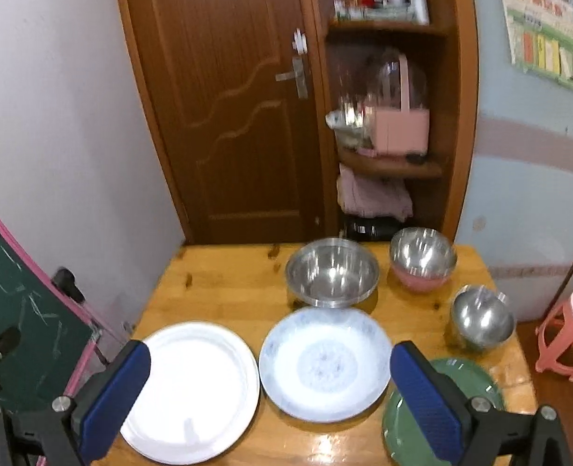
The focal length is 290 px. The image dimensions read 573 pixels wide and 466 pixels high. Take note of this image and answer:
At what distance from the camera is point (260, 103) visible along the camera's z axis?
1255 millimetres

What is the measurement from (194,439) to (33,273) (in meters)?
0.550

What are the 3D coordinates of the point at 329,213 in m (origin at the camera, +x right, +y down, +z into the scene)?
(0.235, -0.105, 1.545)

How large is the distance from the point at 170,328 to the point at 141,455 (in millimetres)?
216

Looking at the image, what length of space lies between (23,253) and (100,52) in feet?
3.203

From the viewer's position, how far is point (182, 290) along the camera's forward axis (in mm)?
523

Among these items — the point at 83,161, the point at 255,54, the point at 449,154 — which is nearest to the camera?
the point at 449,154

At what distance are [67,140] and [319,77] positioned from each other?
106.2 cm

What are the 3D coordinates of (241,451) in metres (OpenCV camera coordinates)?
(-0.052, 0.266, 0.273)

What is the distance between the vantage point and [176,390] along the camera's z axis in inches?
13.68

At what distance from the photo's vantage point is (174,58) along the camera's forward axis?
1131mm

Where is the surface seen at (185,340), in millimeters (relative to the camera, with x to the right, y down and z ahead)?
(-161, 169, 412)

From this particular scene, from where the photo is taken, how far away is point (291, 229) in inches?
64.80

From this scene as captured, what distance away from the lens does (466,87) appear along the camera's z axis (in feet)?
1.740

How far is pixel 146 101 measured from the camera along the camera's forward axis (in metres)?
1.246

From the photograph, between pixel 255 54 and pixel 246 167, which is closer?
pixel 255 54

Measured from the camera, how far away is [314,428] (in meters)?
0.293

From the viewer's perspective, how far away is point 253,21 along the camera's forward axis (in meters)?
1.018

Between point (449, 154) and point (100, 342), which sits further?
point (100, 342)

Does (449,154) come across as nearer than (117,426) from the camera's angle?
No

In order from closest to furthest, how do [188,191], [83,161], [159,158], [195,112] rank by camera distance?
[83,161]
[195,112]
[159,158]
[188,191]

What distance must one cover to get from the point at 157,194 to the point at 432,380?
156.3 cm

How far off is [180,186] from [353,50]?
115.8 cm
